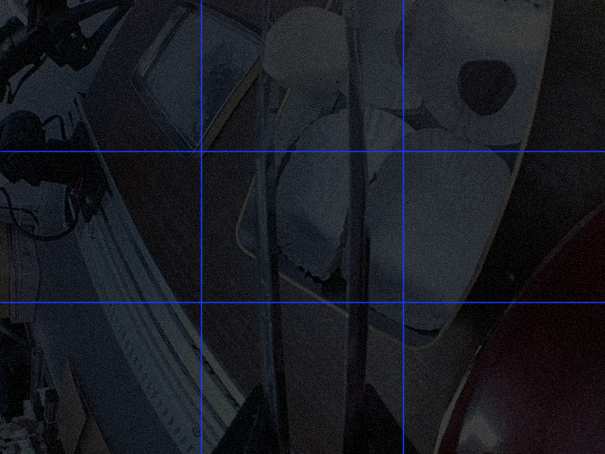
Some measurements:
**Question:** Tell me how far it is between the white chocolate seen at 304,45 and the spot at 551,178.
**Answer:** Around 5.4 in.

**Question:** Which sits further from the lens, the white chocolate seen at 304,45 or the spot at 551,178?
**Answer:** The spot at 551,178.

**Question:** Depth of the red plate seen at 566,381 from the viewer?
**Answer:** Around 4.5 in.

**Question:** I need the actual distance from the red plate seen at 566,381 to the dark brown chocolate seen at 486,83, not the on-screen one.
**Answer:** Around 6.2 in.

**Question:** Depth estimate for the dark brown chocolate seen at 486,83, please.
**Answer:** Around 5.3 in.

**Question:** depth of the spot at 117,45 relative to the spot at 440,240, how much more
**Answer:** Around 10.4 in.

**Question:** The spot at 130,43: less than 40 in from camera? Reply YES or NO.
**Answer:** YES.

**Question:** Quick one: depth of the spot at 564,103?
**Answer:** Around 5.0 in.

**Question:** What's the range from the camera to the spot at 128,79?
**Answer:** Around 14.7 in.

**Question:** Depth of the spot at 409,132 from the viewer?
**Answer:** Around 6.5 in.

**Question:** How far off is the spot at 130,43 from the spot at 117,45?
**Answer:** Around 2.5 in.

